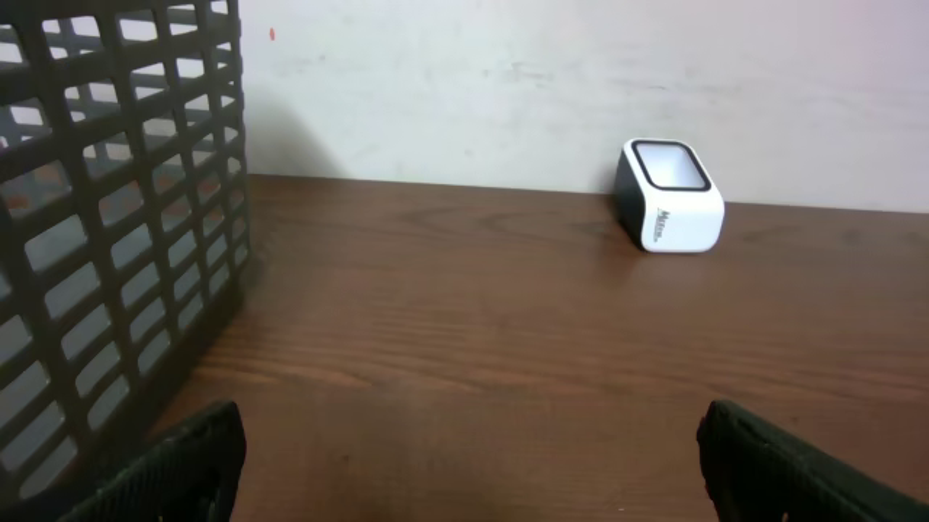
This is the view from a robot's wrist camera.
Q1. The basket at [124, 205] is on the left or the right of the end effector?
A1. Left.

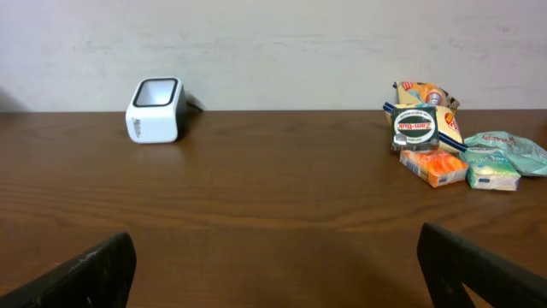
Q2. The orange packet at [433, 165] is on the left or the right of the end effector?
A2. Right.

